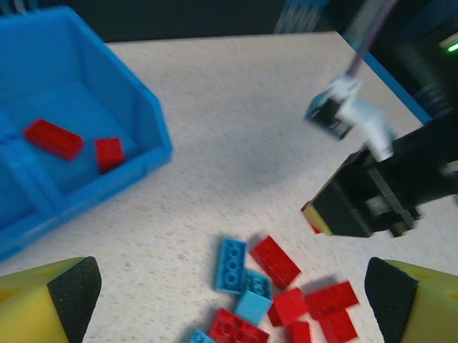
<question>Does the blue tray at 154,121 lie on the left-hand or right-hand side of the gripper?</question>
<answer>left</answer>
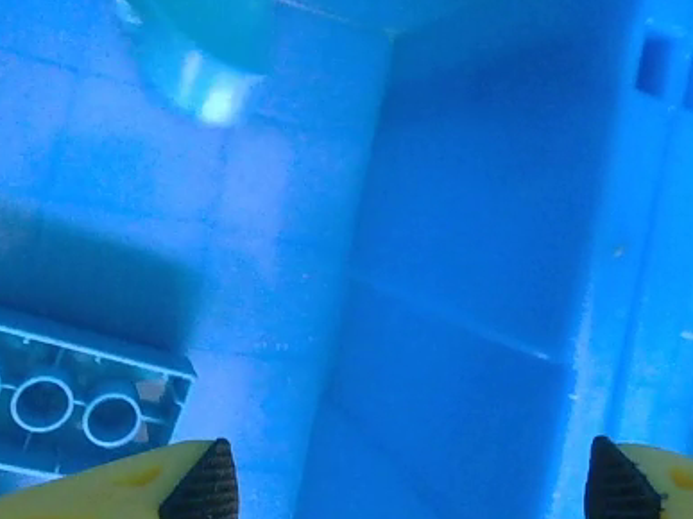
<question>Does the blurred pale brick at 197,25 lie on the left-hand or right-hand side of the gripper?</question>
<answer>left</answer>
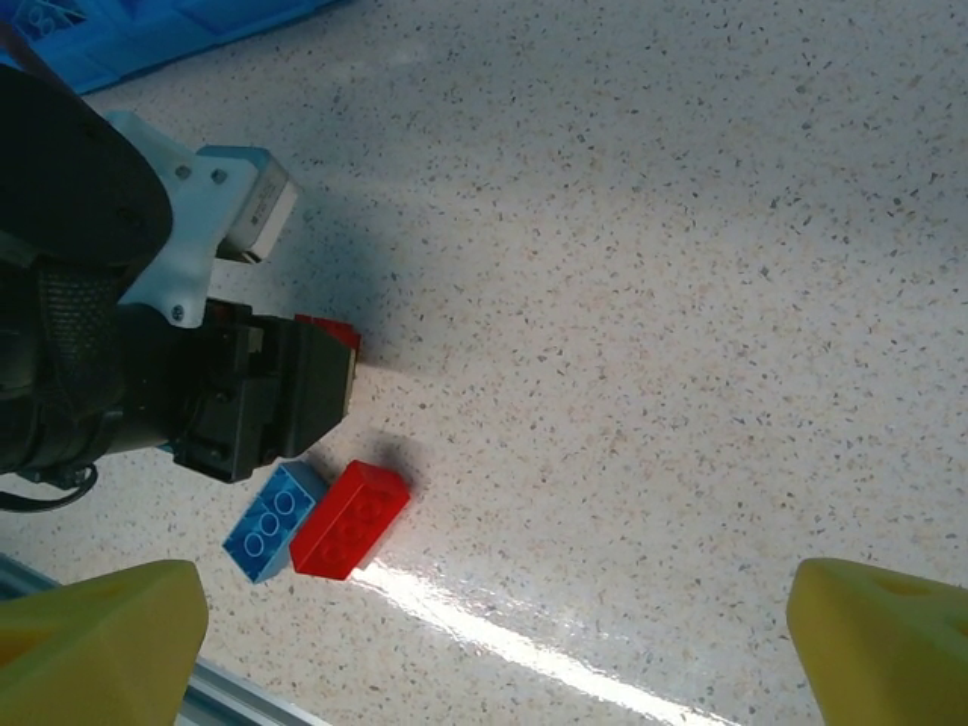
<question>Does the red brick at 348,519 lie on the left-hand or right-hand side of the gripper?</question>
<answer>left</answer>
